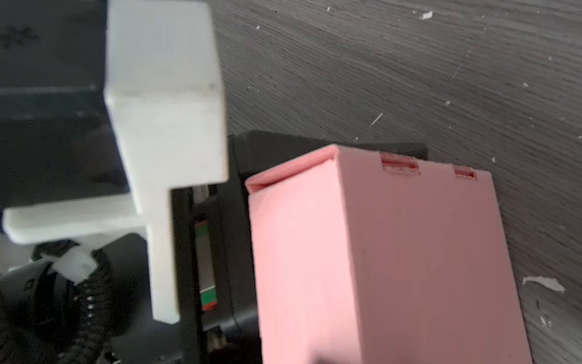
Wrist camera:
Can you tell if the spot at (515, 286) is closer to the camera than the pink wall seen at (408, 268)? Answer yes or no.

no

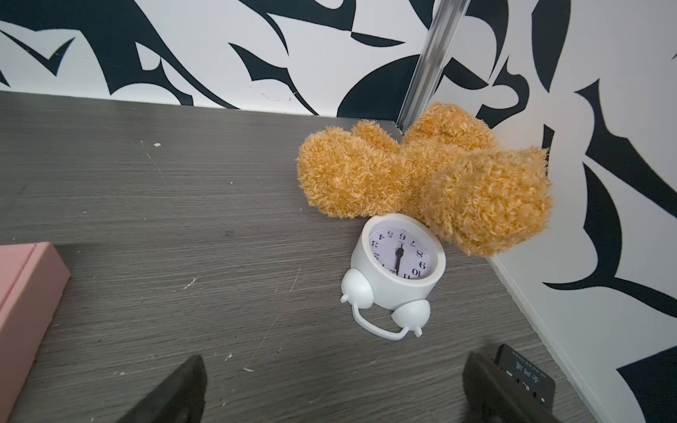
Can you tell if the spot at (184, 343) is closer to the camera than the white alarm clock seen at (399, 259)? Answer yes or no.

yes

